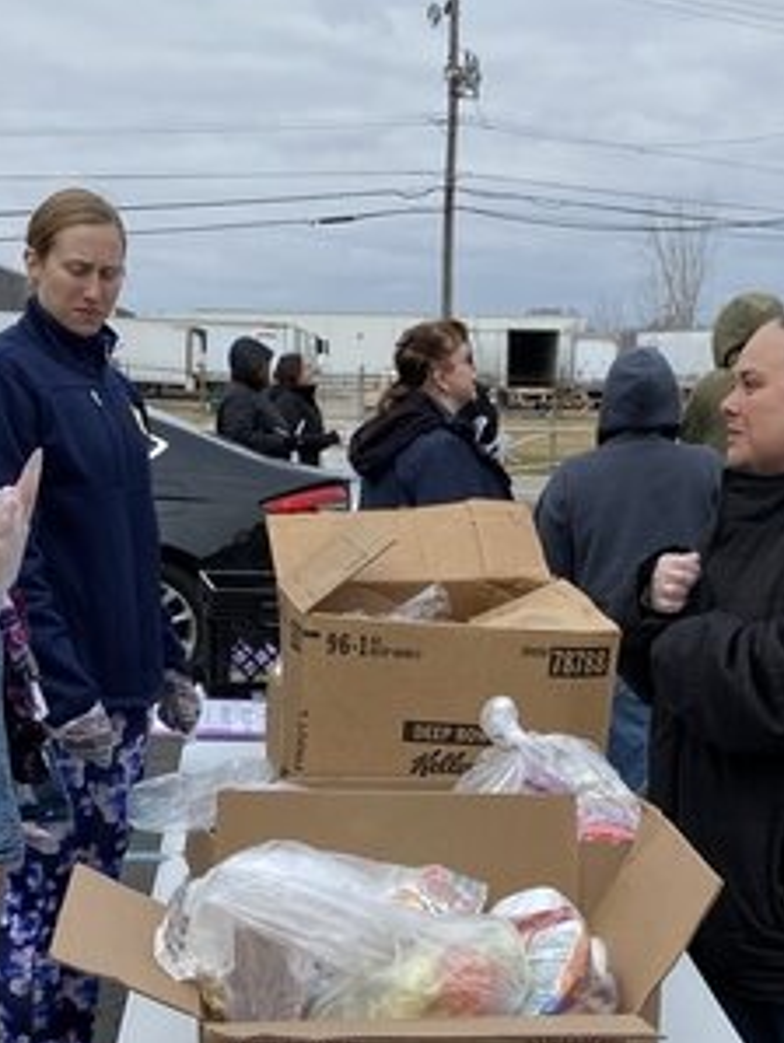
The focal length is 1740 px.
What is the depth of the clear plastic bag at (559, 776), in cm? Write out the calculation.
Edges: (482, 744), (640, 812)
Actual span ≈ 26.7 cm
Span in pixels = √((640 - 482)² + (812 - 744)²) = 172 px
Depth = focal length · actual span / span in pixels = 1740 · 26.7 / 172 = 270.1 cm
